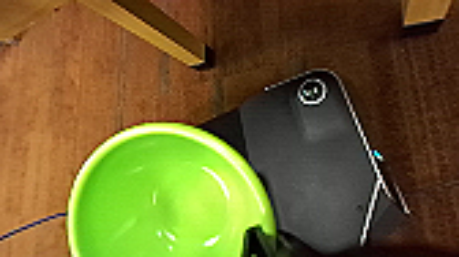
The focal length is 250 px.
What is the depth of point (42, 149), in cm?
158.7
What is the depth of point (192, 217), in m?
0.167
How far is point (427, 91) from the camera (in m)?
0.628
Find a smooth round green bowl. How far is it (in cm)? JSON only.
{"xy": [170, 200], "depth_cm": 17.0}
